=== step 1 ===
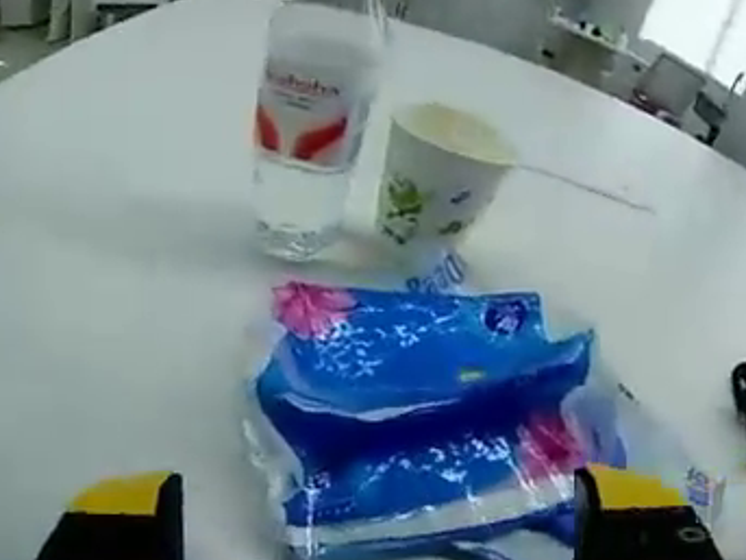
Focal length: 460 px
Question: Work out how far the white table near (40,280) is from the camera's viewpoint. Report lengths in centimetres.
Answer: Around 19.3 centimeters.

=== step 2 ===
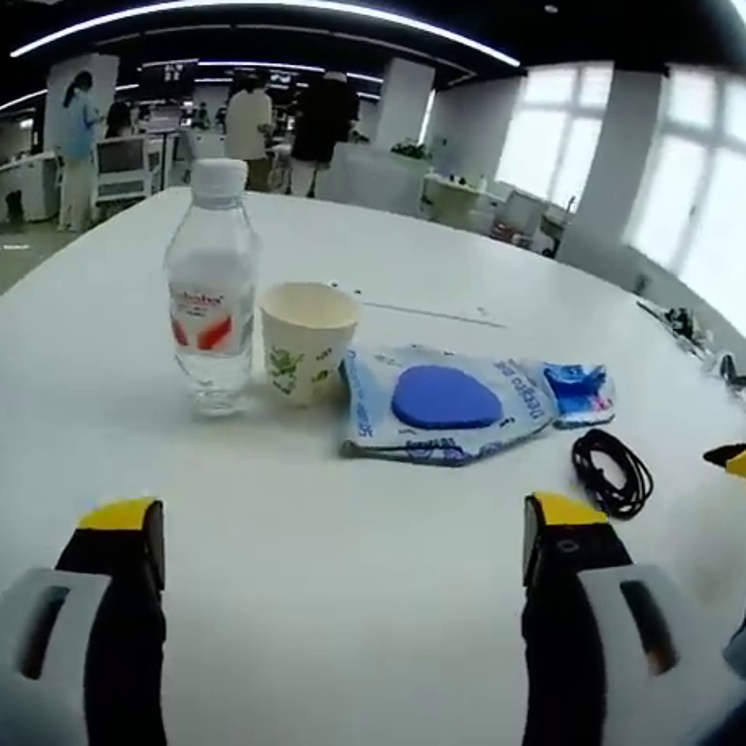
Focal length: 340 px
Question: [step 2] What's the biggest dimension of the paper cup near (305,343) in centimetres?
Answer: Around 9.5 centimeters.

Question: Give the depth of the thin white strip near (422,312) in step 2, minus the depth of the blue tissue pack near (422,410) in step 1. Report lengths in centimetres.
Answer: 29.9 centimeters.

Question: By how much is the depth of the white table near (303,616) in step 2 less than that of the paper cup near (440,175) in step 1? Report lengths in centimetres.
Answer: 8.0 centimeters.

